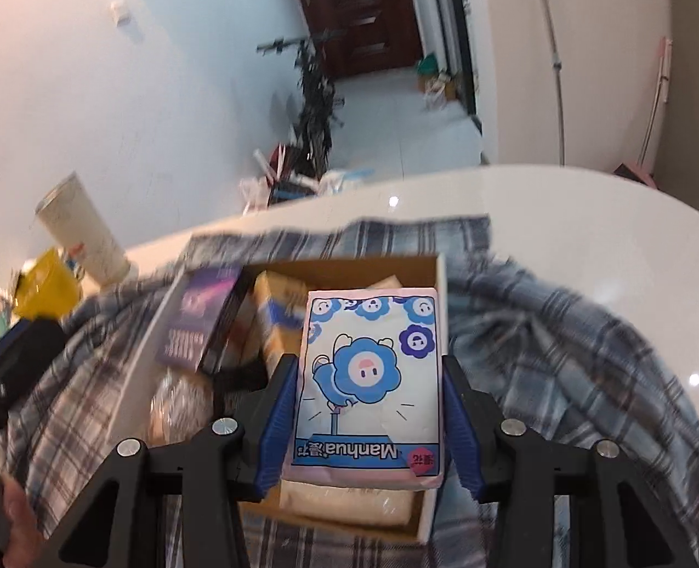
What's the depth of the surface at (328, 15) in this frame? Depth: 111.5 inches.
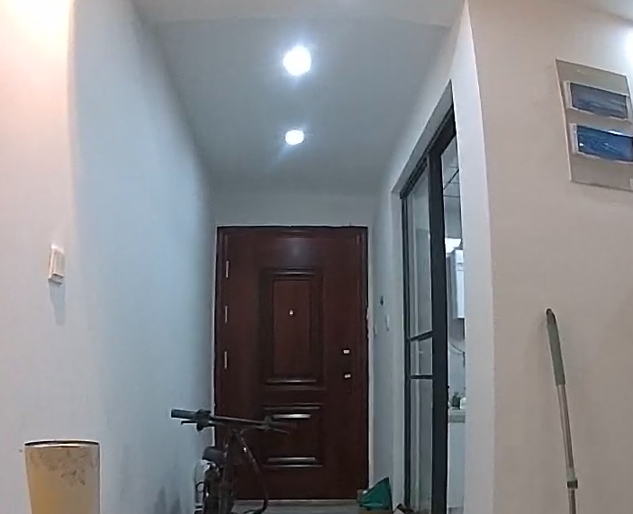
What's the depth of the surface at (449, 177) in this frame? Depth: 109.3 inches.
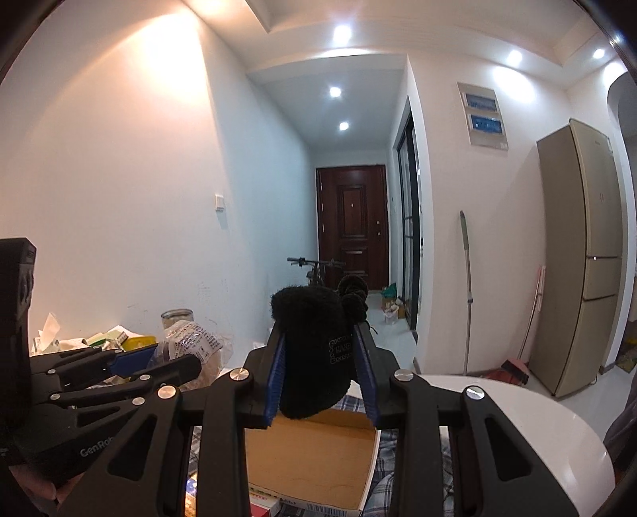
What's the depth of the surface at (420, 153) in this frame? Depth: 58.4 inches.
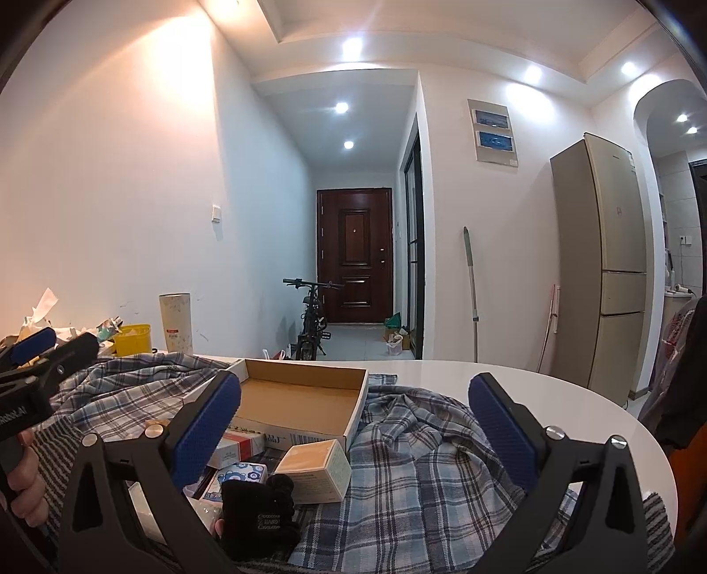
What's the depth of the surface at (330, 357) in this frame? Depth: 110.6 inches.
